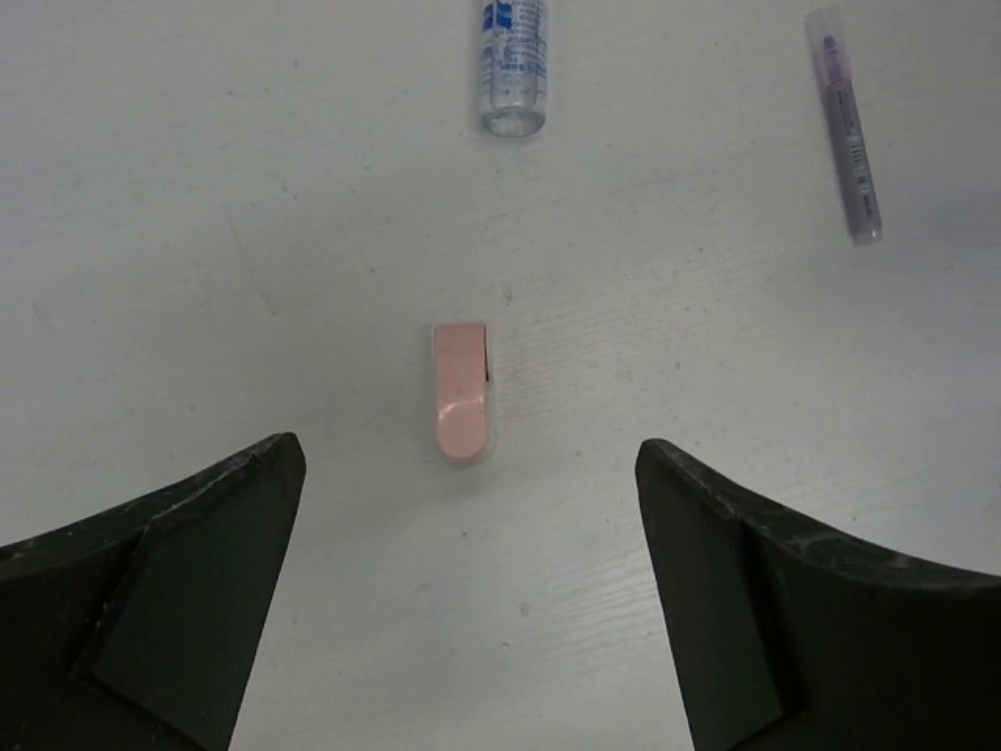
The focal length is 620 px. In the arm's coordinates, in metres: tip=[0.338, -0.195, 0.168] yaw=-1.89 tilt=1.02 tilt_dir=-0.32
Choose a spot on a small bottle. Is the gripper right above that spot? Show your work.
Small bottle: at (516, 24)
Where the gripper would land: (478, 455)
Error right in the picture ≈ 0.016 m
Error up in the picture ≈ 0.206 m
Picture right, in the arm's axes = (cos(yaw), sin(yaw)) = (cos(-1.89), sin(-1.89)) = (-0.314, -0.949)
Picture up, in the arm's axes = (-sin(yaw), cos(yaw)) = (0.949, -0.314)
Move = error right × picture right + error up × picture up = 0.016 × (-0.314, -0.949) + 0.206 × (0.949, -0.314) = (0.190, -0.080) m
Goal = tip + move = (0.338, -0.195) + (0.190, -0.080) = (0.528, -0.275) m
Distance to move = √(0.190² + (-0.080)²) = 0.206 m
Lined up (within 0.02 m)? 0.206 ≥ 0.02, so no
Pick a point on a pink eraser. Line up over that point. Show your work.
Pink eraser: at (460, 343)
Where the gripper would land: (478, 455)
Error right in the picture ≈ -0.009 m
Error up in the picture ≈ 0.050 m
Picture right, in the arm's axes = (cos(yaw), sin(yaw)) = (cos(-1.89), sin(-1.89)) = (-0.314, -0.949)
Picture up, in the arm's axes = (-sin(yaw), cos(yaw)) = (0.949, -0.314)
Move = error right × picture right + error up × picture up = -0.009 × (-0.314, -0.949) + 0.050 × (0.949, -0.314) = (0.050, -0.007) m
Goal = tip + move = (0.338, -0.195) + (0.050, -0.007) = (0.388, -0.202) m
Distance to move = √(0.050² + (-0.007)²) = 0.050 m
Lined up to begin with (within 0.02 m)? 0.050 ≥ 0.02, so no
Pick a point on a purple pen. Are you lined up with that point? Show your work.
Purple pen: at (825, 30)
Where the gripper would land: (478, 455)
Error right in the picture ≈ 0.175 m
Error up in the picture ≈ 0.217 m
Picture right, in the arm's axes = (cos(yaw), sin(yaw)) = (cos(-1.89), sin(-1.89)) = (-0.314, -0.949)
Picture up, in the arm's axes = (-sin(yaw), cos(yaw)) = (0.949, -0.314)
Move = error right × picture right + error up × picture up = 0.175 × (-0.314, -0.949) + 0.217 × (0.949, -0.314) = (0.151, -0.234) m
Goal = tip + move = (0.338, -0.195) + (0.151, -0.234) = (0.489, -0.429) m
Distance to move = √(0.151² + (-0.234)²) = 0.278 m
Lined up (within 0.02 m)? 0.278 ≥ 0.02, so no
